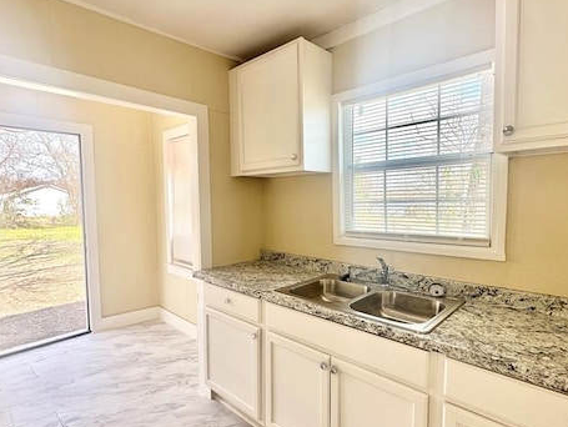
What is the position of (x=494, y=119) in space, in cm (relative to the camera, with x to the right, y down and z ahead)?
(86, -38, 133)

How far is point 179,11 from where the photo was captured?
2.00 m

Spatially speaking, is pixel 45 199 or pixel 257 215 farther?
pixel 45 199

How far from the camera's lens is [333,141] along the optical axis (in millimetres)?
2216

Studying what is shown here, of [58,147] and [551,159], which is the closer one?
[551,159]

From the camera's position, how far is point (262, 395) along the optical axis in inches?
73.9

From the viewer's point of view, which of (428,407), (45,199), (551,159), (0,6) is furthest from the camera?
(45,199)

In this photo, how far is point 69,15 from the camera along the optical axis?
189 cm

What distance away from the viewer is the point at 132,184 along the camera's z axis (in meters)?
3.74

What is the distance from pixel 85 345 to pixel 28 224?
4.23 ft

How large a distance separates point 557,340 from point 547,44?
1.07m

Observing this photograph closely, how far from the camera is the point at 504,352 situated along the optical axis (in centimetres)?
104

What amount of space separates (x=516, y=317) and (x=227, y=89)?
91.4 inches

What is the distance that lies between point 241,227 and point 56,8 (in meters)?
1.70

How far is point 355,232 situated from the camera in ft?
7.11

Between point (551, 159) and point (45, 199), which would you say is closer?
point (551, 159)

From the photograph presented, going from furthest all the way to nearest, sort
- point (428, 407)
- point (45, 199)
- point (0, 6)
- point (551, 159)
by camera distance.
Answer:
point (45, 199) → point (0, 6) → point (551, 159) → point (428, 407)

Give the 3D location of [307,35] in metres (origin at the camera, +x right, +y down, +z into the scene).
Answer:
(0.16, -1.18, 2.25)

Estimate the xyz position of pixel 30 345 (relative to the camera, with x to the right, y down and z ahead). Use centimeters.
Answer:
(-238, 124, 318)

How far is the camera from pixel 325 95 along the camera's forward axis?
7.15 ft

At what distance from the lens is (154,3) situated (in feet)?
6.29

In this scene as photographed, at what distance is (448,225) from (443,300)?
1.32 ft

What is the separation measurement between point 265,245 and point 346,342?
145cm
